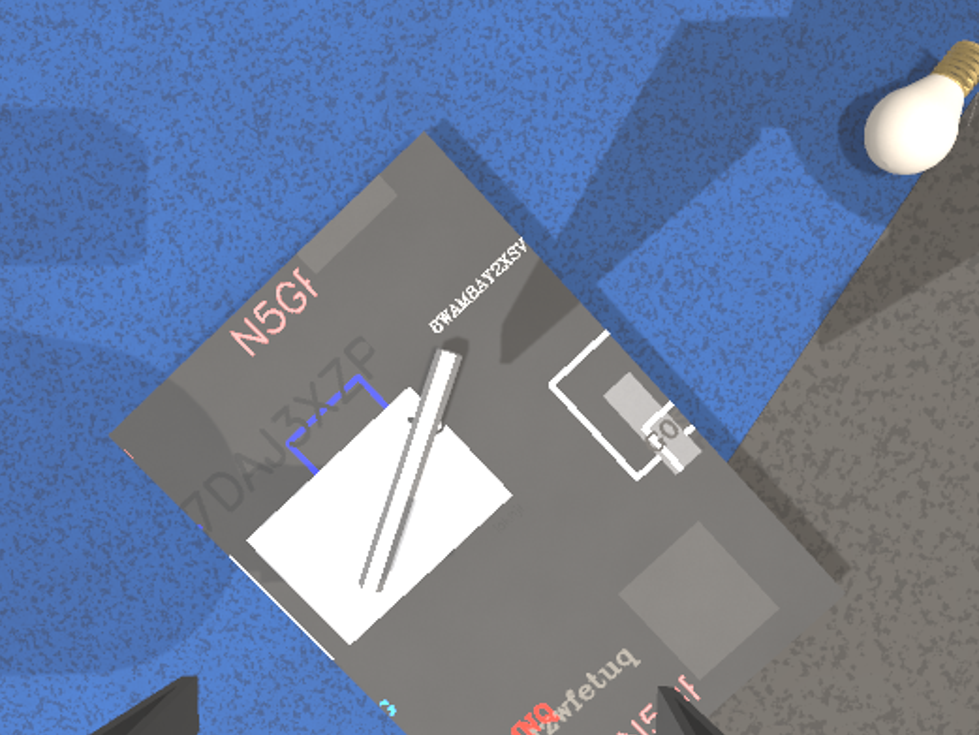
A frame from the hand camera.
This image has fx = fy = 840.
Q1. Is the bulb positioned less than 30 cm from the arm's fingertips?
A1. Yes.

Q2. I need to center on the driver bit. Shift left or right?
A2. Left.

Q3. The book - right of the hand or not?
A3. Yes.

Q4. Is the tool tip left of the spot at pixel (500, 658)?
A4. Yes.

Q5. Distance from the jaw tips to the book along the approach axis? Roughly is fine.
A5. Approximately 10 cm.

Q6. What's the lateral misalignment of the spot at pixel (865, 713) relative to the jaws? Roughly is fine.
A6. 13 cm right.

